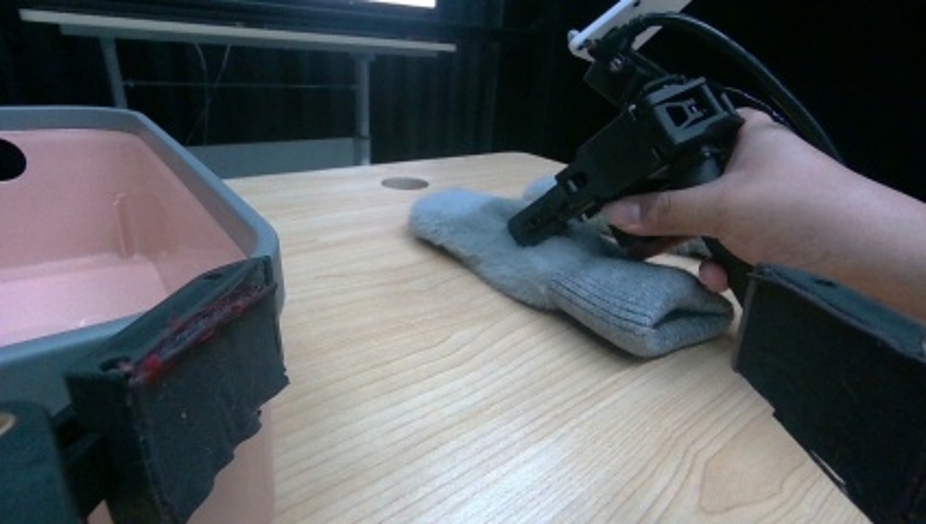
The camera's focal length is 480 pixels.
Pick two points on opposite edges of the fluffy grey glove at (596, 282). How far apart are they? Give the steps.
Real size ≈ 21.2 cm
Edge pixels: (421, 200), (713, 338)
Size in the image = √((713 - 421)² + (338 - 200)²) = 323 px
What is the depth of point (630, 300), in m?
0.23
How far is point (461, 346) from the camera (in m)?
0.23
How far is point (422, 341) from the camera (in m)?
0.24
